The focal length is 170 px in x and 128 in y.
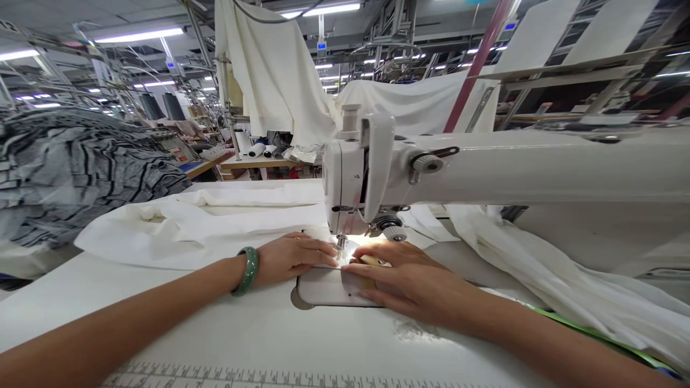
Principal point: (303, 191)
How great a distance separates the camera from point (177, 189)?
0.577 metres

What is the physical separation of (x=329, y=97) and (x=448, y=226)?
0.793 metres

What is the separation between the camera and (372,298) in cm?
18.9

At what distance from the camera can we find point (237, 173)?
265.2cm

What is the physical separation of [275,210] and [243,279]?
180 millimetres

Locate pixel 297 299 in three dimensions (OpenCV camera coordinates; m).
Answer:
(-0.007, 0.173, 0.204)

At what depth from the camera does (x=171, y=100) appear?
945mm

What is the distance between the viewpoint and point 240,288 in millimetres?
189

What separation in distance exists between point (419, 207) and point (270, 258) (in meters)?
0.326

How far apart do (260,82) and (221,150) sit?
1.832 ft

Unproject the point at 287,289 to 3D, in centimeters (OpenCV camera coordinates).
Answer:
(-2.2, 16.7, 21.6)

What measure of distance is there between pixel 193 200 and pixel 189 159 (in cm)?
68.7

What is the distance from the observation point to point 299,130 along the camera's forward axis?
843 millimetres

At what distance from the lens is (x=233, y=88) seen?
759 millimetres

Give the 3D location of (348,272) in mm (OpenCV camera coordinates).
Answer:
(60, 142, 224)

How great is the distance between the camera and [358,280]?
21.6 cm

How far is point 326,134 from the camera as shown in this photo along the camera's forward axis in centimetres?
83.3

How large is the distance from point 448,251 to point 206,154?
1.098 m
